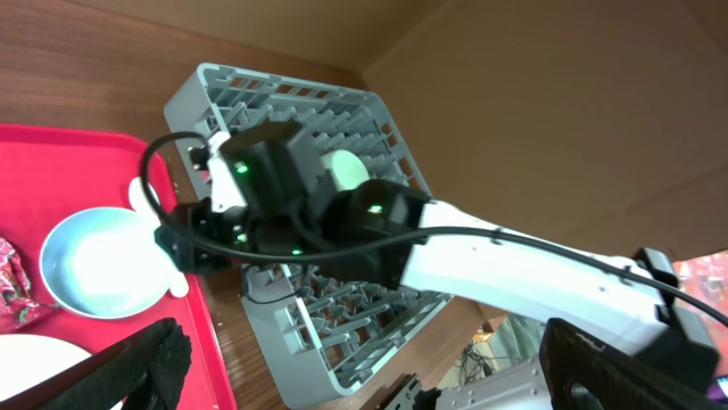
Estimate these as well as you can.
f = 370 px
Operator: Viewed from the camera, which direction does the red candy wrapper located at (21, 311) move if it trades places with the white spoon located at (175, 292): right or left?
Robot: Right
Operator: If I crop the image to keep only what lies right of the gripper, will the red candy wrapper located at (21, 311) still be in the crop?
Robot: No
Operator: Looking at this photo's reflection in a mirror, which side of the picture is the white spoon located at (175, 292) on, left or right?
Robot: Right
